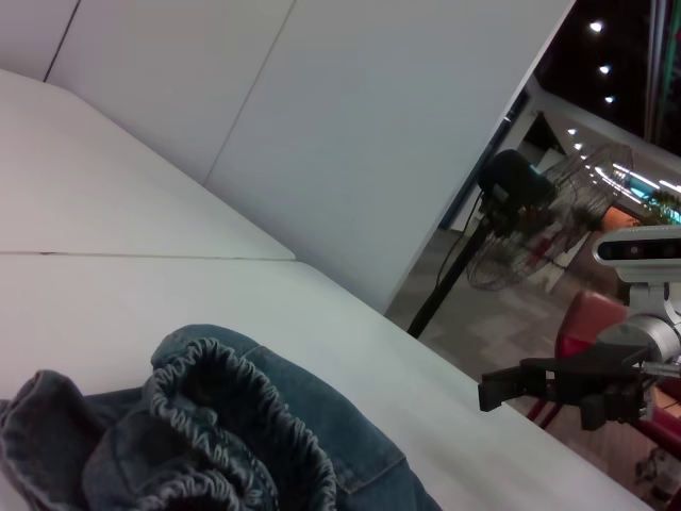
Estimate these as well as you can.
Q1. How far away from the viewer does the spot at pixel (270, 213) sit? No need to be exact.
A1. Around 104 centimetres.

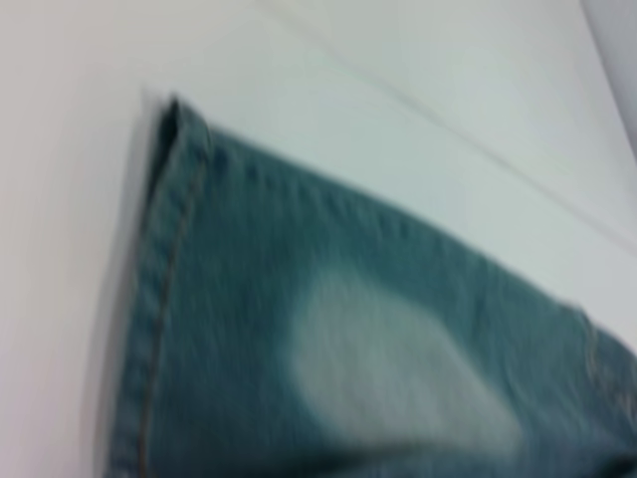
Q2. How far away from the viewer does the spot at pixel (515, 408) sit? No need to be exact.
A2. Around 38 centimetres.

